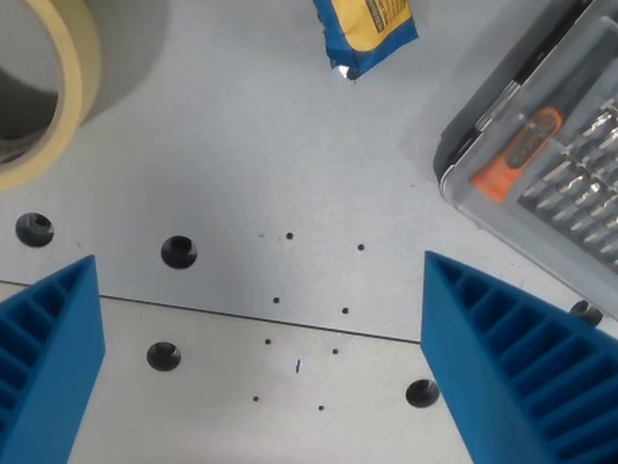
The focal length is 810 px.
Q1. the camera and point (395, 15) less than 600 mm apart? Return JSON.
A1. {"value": true}

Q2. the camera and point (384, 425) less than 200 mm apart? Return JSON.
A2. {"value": false}

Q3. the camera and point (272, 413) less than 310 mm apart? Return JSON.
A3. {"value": false}

